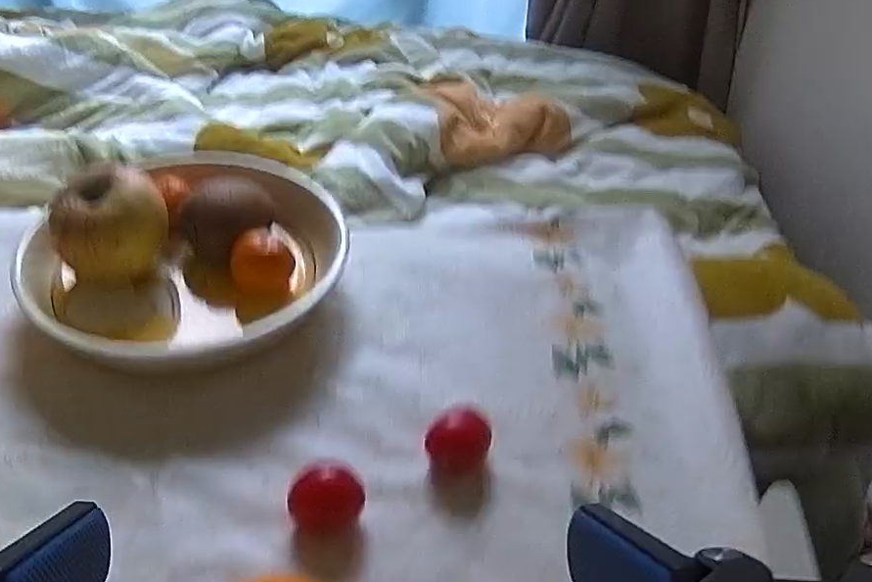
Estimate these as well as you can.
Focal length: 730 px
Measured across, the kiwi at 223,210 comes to 5.5 cm.
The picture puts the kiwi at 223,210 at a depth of 41.9 cm.
